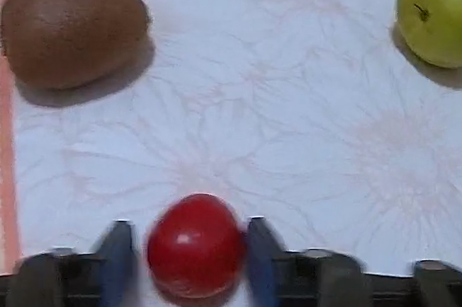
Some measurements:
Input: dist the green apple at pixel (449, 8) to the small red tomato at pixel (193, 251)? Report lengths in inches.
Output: Around 6.3 inches.
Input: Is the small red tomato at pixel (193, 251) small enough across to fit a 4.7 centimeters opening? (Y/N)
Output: Y.
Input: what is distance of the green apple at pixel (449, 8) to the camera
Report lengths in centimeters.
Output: Around 21.4 centimeters.
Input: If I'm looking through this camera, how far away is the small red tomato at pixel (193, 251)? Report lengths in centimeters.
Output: Around 14.2 centimeters.
